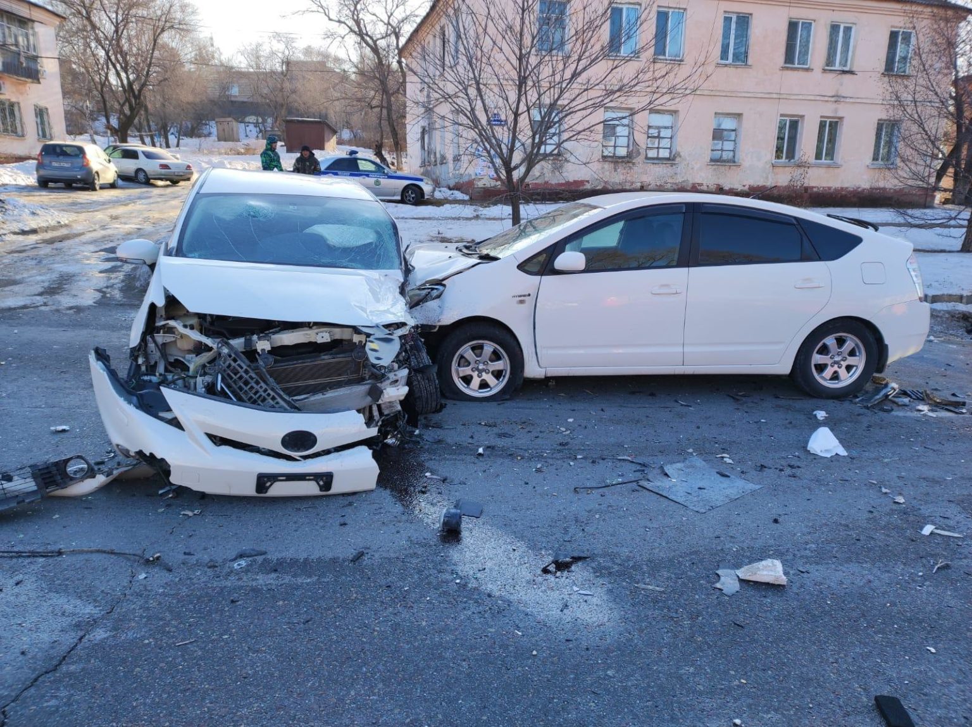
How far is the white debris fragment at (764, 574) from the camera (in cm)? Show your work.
Edges: (735, 571), (786, 578)
True size ~ 26.4 cm
Size in the image = sqrt((786 - 735)**2 + (578 - 571)**2) = 51 px
Focal length ~ 680 px
Depth = focal length * true size / size in the image = 680 * 26.4 / 51 = 352.0 cm
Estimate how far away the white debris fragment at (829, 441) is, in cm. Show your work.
Edges: (807, 449), (845, 449)
True size ~ 29.1 cm
Size in the image = 845 - 807 = 38 px
Depth = focal length * true size / size in the image = 680 * 29.1 / 38 = 520.7 cm
